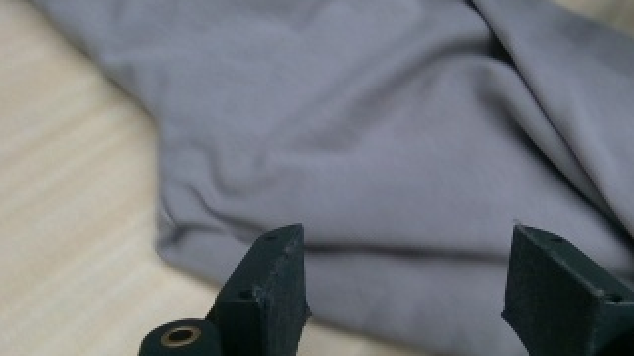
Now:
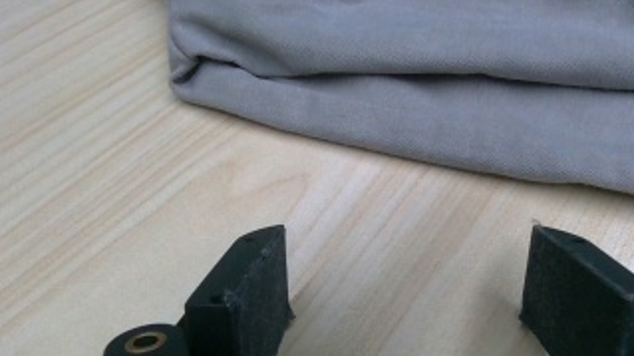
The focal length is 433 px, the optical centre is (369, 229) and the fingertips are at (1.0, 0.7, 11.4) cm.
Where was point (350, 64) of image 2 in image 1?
[335, 242]
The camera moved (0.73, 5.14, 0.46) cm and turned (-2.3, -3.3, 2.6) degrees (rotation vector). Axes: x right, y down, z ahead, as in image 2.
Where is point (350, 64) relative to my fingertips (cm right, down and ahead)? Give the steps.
Match in image 1: (335, 242)
Lens distortion: small
Without the rotation = (335, 242) rotated by (2.3, 3.3, -2.6) degrees = (360, 226)
Shift in y = 226 - 64 = 162 px
Pixels from centre = 226 - 229 = -3 px
Depth = (focal length × move down - pixels from centre × move ahead) / shift = (433 × 5.14 - (-3) × 0.46) / 162 = (2225.62 - (-1.38)) / 162 = 2227 / 162 = 13.7 cm
Right of the camera = (x - centre x) × depth / focal length = (350 - 369) × 13.7 / 433 = -0.6 cm
Down from the camera = (y - centre y) × depth / focal length = (64 - 229) × 13.7 / 433 = -5.2 cm
From the fingertips = (right, down, depth) - fingertips = (-0.6, -5.2, 13.7) - (1.0, 0.7, 11.4) = (-1.6, -5.9, 2.3) cm
Between the fingers? no
